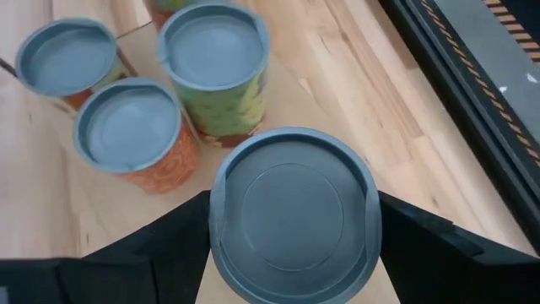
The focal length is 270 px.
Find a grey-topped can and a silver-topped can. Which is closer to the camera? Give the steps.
Grey-topped can: pixel (297, 229), depth ≈ 10.7 cm
Silver-topped can: pixel (70, 62), depth ≈ 19.3 cm
Comparison: 10.7 < 19.3
Answer: grey-topped can
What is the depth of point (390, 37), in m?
0.335
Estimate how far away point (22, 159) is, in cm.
26.3
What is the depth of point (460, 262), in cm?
6.0
